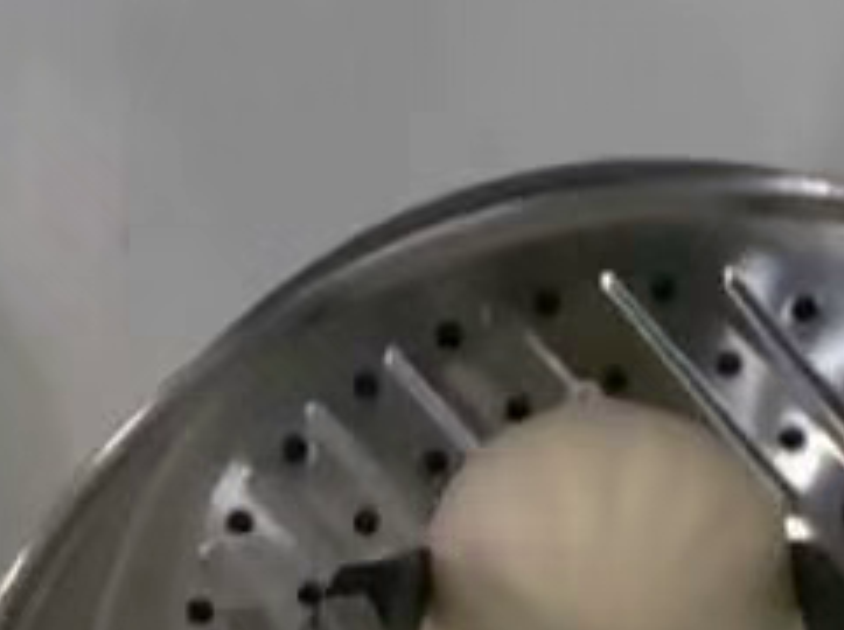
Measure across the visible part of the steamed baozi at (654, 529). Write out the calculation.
True span: about 7.2 cm
Opposite edges: (429, 535), (779, 526)
Span in the image = sqrt((779 - 429)^2 + (535 - 526)^2) = 350 px
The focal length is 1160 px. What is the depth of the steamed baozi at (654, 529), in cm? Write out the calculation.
Distance from the camera = focal length * true span / span in the image = 1160 * 7.2 / 350 = 23.9 cm
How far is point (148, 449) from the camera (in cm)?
24.9
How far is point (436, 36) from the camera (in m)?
0.407
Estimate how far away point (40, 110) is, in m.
0.401
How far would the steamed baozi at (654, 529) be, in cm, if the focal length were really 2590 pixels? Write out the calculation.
Distance from the camera = focal length * true span / span in the image = 2590 * 7.2 / 350 = 53.3 cm
